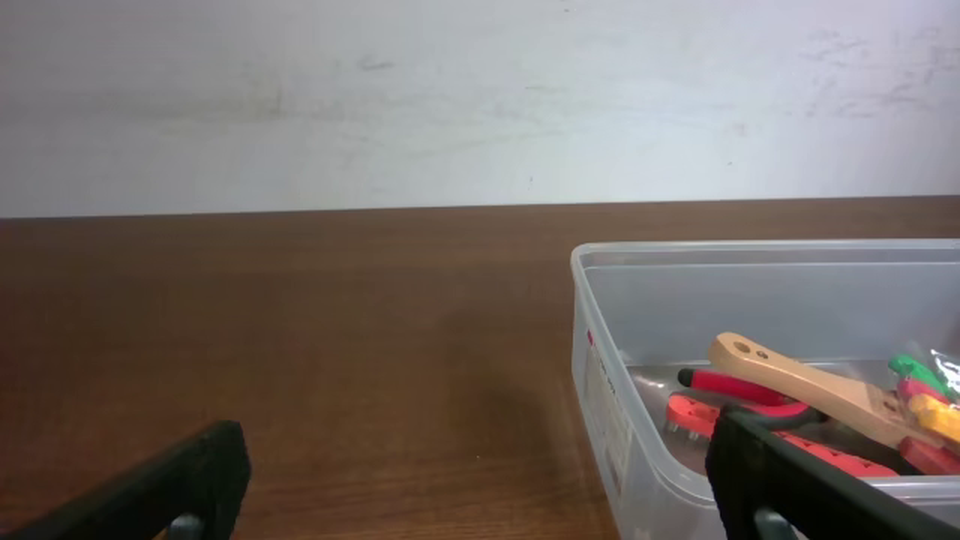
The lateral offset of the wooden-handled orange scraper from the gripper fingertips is 9 inches to the right.
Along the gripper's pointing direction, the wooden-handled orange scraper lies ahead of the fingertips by 6 inches.
